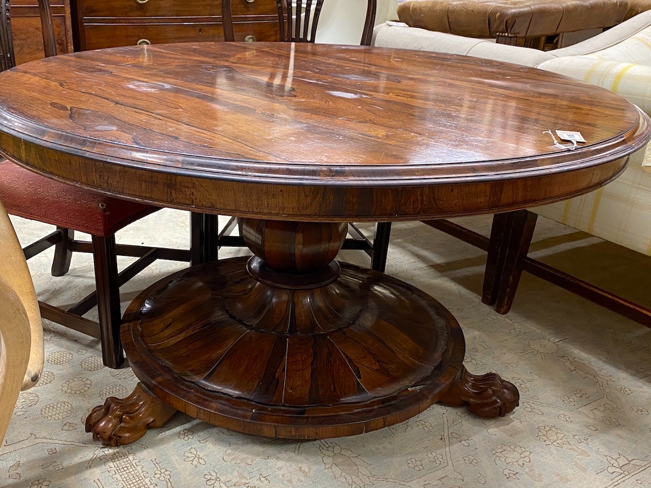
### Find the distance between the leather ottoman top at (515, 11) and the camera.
Approximately 10.1 ft.

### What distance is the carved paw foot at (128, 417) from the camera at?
Approximately 6.7 ft.

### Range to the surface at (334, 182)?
Approximately 4.8 ft.

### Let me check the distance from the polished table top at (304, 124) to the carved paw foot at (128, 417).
Approximately 2.6 ft.

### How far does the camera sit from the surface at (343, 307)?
Approximately 7.6 ft.

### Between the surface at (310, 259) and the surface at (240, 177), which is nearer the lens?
The surface at (240, 177).

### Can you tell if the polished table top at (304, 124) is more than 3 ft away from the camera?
Yes.

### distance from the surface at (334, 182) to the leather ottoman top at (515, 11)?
Approximately 6.2 ft.

